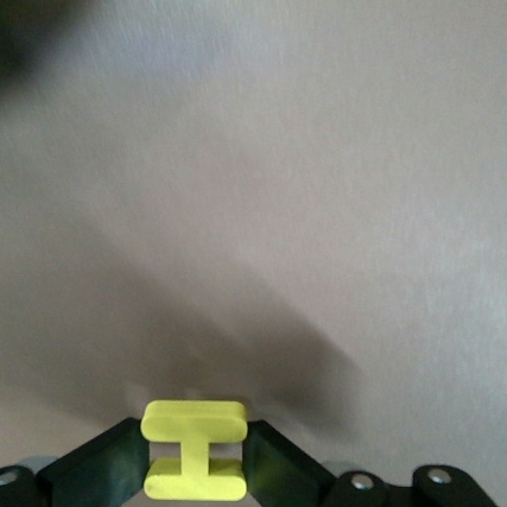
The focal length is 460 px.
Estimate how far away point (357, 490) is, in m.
0.11
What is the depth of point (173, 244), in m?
0.14
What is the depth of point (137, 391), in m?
0.16
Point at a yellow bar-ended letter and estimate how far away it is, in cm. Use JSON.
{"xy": [192, 451], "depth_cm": 13.5}
